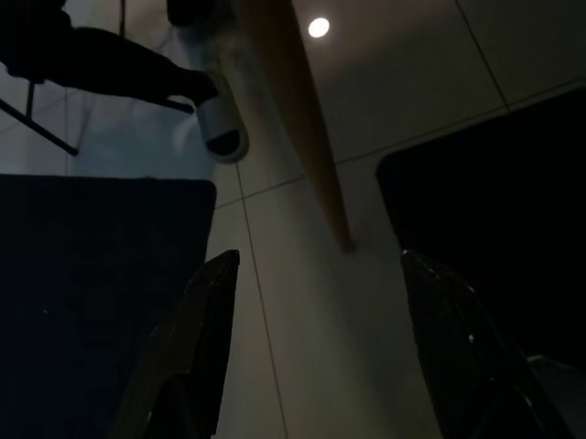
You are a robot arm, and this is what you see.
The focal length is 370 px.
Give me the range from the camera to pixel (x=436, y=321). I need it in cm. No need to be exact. Roughly 9 cm from the viewpoint.
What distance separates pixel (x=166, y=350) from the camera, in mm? Maybe 68 mm.
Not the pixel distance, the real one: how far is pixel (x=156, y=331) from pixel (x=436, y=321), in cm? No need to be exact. 6 cm
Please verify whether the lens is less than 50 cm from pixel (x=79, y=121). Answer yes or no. No
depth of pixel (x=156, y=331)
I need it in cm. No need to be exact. That's 7 cm.
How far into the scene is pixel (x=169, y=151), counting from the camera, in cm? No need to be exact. It's about 89 cm away.
